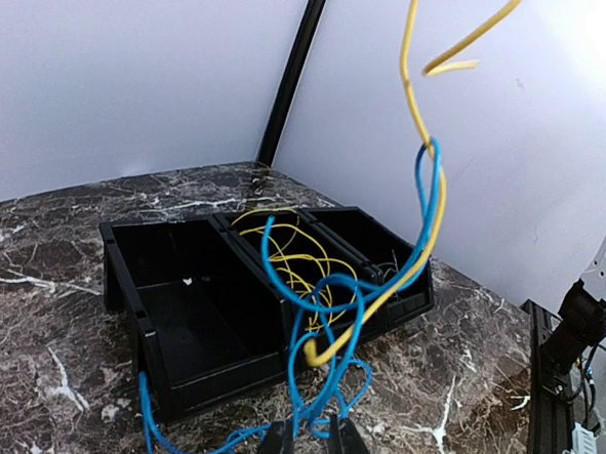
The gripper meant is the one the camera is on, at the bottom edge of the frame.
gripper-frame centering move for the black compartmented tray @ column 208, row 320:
Left 0.098m, down 0.115m.
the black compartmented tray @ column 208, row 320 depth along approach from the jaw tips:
0.214m.
